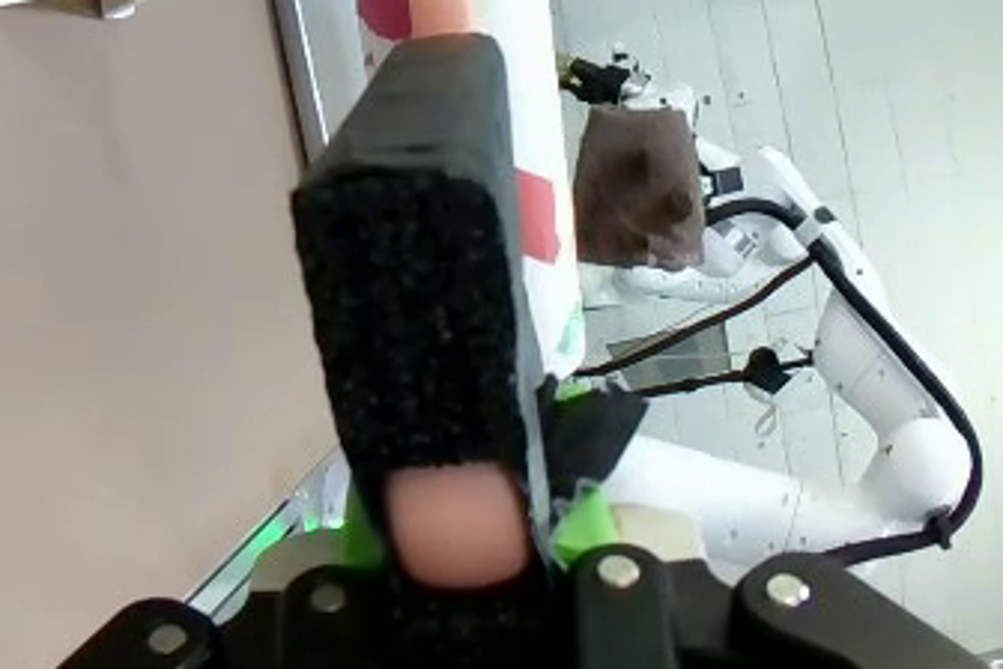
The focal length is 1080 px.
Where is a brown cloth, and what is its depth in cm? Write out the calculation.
Pixel: (634, 192)
Endpoints: (638, 111), (638, 264)
Span in the image = 264 - 111 = 153 px
Real span ≈ 14.3 cm
Distance = focal length * real span / span in the image = 1080 * 14.3 / 153 = 100.9 cm
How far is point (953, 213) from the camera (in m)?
3.843
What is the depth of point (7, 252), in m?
0.499
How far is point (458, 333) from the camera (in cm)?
9.9
